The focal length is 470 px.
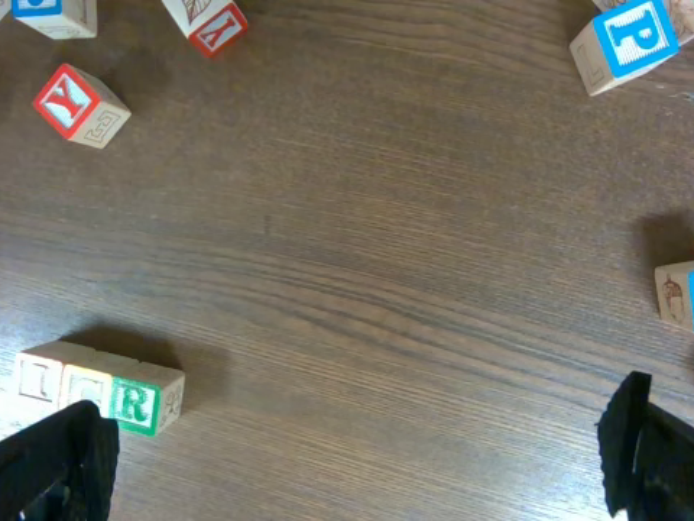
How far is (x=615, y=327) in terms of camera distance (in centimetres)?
25.5

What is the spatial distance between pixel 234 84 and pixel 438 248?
149 mm

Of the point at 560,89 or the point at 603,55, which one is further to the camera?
the point at 560,89

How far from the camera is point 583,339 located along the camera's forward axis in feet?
0.845

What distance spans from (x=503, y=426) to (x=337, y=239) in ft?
0.462

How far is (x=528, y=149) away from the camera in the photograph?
25.3 cm

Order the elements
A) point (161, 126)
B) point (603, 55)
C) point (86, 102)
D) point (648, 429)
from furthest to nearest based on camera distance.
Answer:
point (161, 126) → point (86, 102) → point (603, 55) → point (648, 429)

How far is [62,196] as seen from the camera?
0.284 meters

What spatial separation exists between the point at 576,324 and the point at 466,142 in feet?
0.380

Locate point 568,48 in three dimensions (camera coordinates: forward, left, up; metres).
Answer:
(0.248, -0.117, 0.112)

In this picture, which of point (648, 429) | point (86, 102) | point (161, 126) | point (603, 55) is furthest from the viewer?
point (161, 126)

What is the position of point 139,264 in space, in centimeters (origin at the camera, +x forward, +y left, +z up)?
(28.1, 12.6, -0.2)

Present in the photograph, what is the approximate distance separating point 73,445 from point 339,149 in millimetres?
210

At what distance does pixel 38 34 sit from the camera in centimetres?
27.8

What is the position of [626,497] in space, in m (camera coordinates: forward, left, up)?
(0.087, -0.052, -0.044)

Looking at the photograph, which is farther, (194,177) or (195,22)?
(194,177)

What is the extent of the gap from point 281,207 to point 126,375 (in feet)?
0.423

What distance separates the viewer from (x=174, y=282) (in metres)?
0.280

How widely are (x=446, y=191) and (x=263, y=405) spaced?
0.537 feet

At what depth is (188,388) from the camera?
284 millimetres

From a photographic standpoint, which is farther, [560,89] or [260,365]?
[260,365]

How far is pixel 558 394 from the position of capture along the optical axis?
26.1cm

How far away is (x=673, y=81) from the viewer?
244 mm
